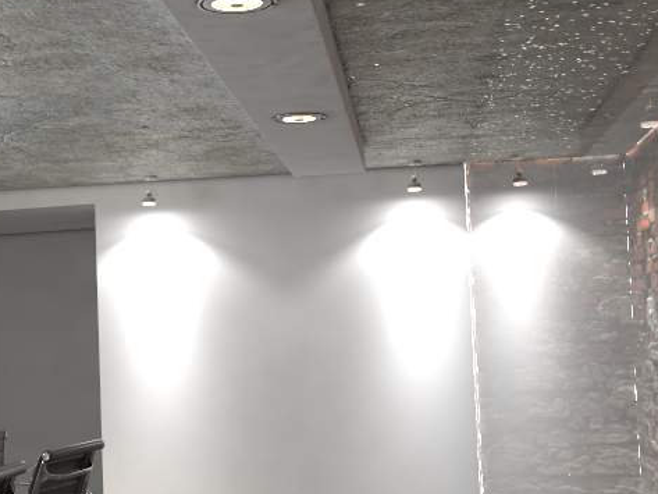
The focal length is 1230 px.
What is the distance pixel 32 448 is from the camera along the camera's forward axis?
8585mm

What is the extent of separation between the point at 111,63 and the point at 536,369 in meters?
1.88

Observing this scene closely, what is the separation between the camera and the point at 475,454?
7.02 metres

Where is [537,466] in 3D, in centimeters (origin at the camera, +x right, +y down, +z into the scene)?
(56, 59, 337)

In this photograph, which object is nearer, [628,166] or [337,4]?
[628,166]

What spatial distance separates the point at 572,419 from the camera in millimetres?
2548

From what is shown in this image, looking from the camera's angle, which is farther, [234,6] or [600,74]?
[234,6]

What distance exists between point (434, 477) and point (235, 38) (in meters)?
4.12

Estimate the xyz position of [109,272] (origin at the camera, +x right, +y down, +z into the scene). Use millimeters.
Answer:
(-1305, 148, 7249)

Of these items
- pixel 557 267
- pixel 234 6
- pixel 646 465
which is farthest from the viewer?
pixel 234 6

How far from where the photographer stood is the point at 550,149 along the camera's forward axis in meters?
2.74

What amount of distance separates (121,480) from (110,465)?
0.11m

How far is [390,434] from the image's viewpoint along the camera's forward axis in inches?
278

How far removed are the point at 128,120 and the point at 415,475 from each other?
2854 millimetres

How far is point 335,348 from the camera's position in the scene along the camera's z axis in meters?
7.12

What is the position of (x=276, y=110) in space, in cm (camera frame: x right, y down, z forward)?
(-20, -50, 456)

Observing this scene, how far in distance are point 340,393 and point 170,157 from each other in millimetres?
1719

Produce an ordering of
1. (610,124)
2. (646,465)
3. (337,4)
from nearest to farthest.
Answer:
(646,465)
(610,124)
(337,4)

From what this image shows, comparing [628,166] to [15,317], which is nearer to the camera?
[628,166]

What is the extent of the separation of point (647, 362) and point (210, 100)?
3513 millimetres

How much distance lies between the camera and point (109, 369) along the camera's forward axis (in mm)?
7207

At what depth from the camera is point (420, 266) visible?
7125 millimetres

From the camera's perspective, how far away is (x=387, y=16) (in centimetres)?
385
